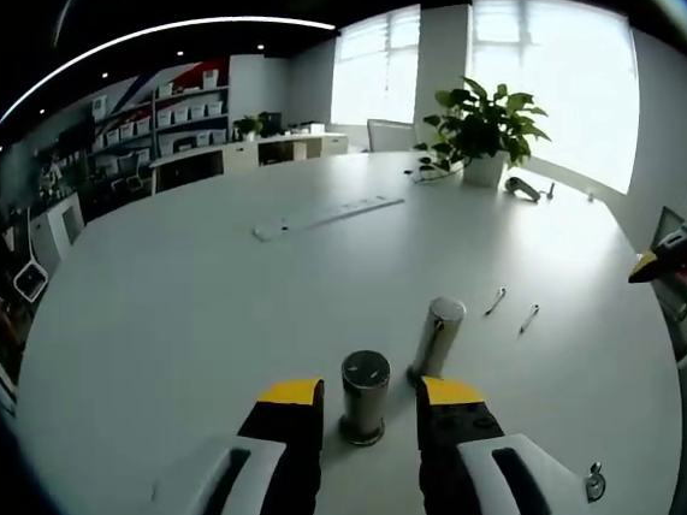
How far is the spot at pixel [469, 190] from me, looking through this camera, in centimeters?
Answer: 62.1
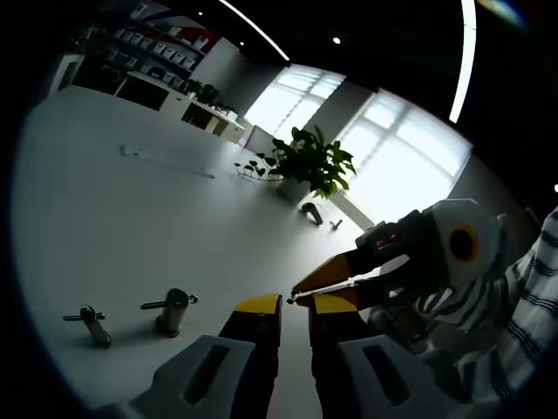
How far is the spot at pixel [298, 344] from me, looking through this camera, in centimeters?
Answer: 22.4
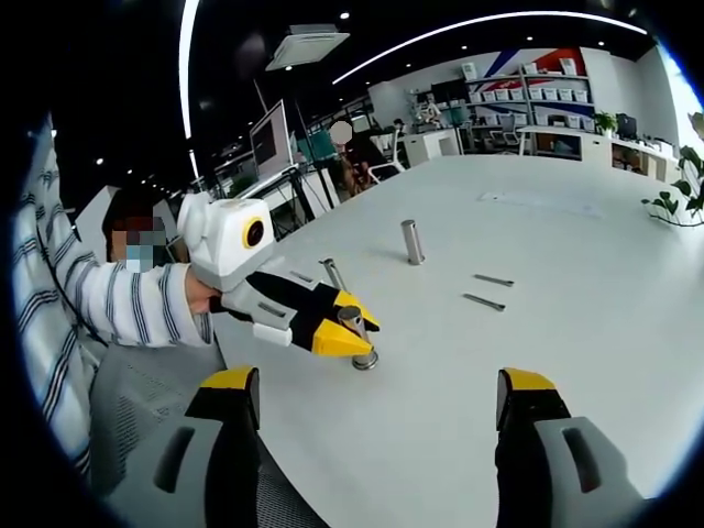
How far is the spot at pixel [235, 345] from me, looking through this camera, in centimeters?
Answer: 30.2
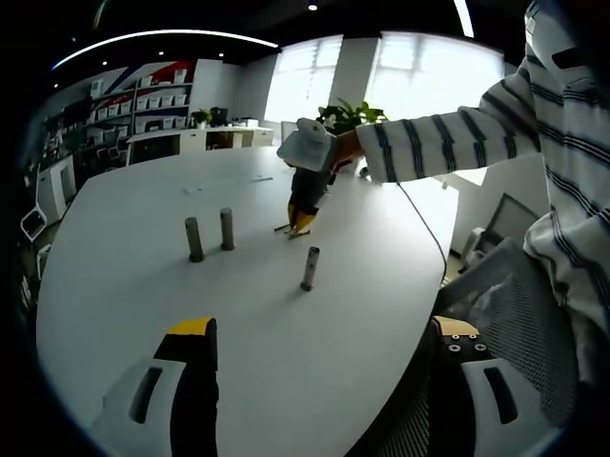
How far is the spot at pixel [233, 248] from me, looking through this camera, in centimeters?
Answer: 30.6
